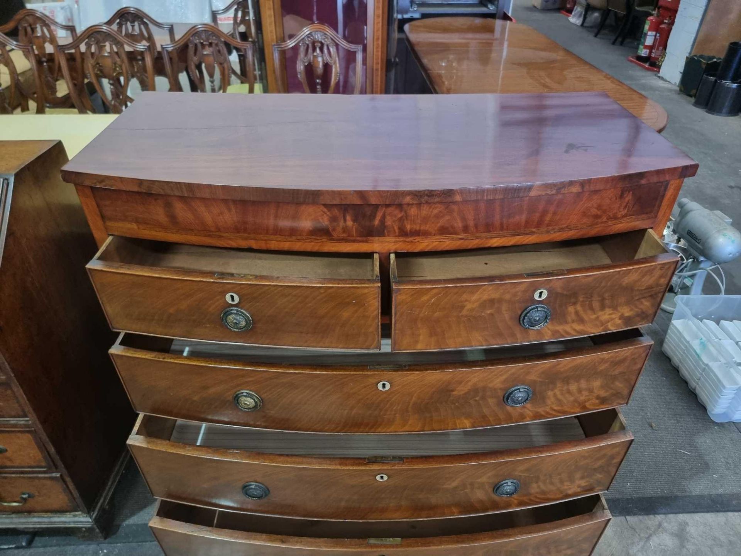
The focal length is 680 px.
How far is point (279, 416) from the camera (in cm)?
168.8
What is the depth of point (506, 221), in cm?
152.7
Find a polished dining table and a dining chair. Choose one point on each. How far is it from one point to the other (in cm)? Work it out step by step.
Polished dining table: pixel (513, 63), depth: about 280.6 cm
Dining chair: pixel (107, 67), depth: about 298.4 cm
Difference across the image: about 174.8 cm
Depth difference = 298.4 - 280.6 = 17.8 cm
Total distance = sqrt(difference across the image^2 + depth difference^2) = sqrt(174.8^2 + 17.8^2) = 175.7 cm
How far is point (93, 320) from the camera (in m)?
2.116
